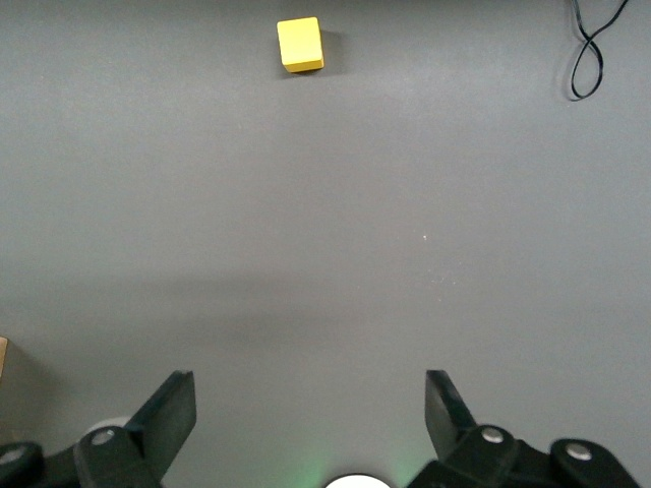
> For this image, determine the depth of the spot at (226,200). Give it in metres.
0.582 metres
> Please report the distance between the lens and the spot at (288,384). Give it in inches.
25.4 inches
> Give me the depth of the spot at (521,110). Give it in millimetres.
538 millimetres
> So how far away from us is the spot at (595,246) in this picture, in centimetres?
57.6 centimetres
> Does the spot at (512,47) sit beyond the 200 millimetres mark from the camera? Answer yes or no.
yes
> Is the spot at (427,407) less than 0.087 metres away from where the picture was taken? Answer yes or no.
no
